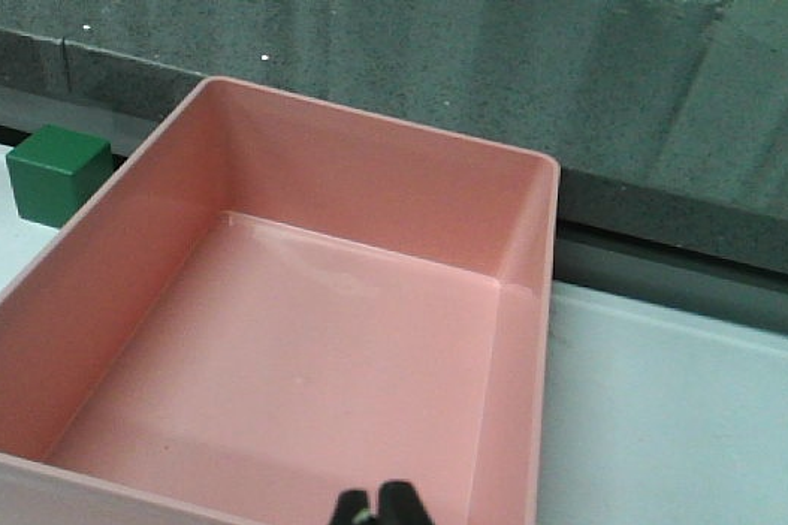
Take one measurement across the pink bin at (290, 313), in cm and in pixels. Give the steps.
Physical size ≈ 23.8 cm
Edges: (0, 296), (538, 426)
Apparent size = √((538 − 0)² + (426 − 296)²) = 553 px
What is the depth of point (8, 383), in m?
0.33
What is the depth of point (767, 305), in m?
0.54
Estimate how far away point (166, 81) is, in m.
0.51
